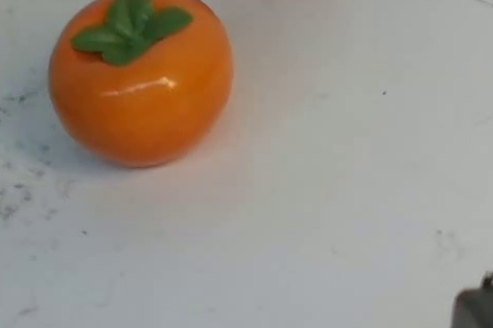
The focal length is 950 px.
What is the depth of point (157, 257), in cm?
38.7
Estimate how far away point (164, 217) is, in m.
0.404
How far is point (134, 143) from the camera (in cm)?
40.3
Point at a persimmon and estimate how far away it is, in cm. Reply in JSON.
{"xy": [141, 57], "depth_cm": 39.5}
